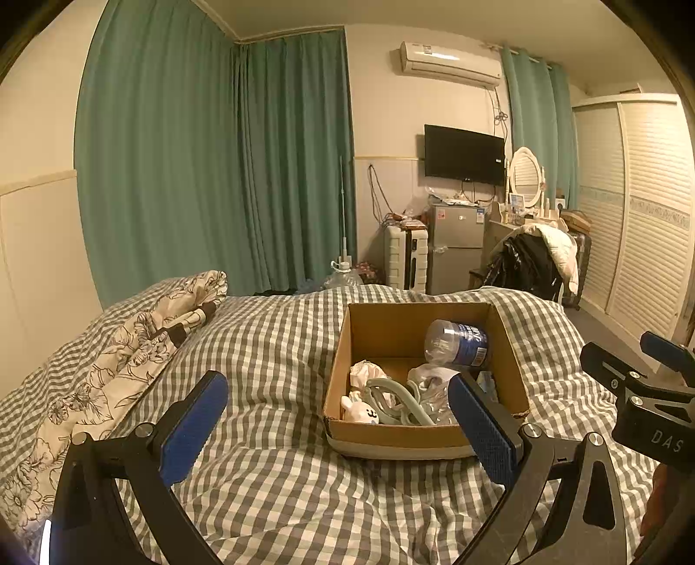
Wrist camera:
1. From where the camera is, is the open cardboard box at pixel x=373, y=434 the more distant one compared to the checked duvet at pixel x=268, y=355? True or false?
false
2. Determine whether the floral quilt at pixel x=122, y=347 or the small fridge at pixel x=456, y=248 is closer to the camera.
the floral quilt
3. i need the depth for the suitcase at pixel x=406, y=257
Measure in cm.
174.6 cm
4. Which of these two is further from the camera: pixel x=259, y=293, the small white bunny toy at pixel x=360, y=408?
pixel x=259, y=293
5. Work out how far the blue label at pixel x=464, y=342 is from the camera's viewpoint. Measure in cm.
32.6 cm
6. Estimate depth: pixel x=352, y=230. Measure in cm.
214.5 cm
